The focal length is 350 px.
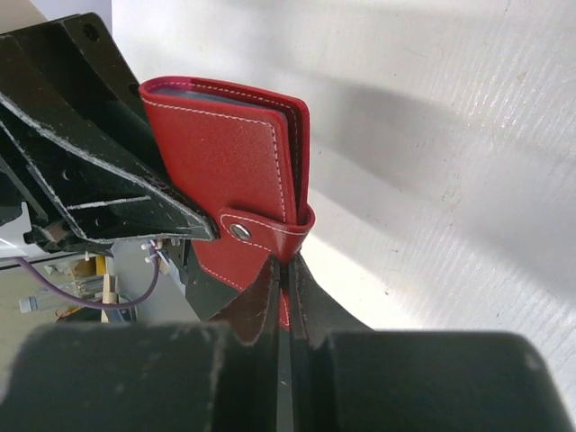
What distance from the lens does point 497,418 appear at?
2.8 centimetres

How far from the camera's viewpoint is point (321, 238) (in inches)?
10.08

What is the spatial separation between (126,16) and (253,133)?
0.496m

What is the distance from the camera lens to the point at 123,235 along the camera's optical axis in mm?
178

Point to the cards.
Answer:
(205,95)

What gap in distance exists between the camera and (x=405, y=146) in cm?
19.3

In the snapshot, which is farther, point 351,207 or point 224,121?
point 351,207

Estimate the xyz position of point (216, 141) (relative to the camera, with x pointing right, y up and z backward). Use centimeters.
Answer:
(-2.5, 2.7, -12.5)

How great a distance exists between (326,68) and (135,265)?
1.729 ft

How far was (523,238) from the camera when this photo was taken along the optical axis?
15.5cm

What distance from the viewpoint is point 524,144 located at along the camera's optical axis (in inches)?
5.81

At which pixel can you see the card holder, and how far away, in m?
[225, 153], 0.126 m

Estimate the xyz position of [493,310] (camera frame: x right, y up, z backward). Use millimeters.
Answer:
(105, -48, -174)

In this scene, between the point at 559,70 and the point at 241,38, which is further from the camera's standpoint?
the point at 241,38

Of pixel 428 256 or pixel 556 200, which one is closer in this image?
pixel 556 200

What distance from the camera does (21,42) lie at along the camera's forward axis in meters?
0.144

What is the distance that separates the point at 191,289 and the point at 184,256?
0.143ft

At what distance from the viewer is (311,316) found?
0.081 meters

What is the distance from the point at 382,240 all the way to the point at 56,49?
19.5cm
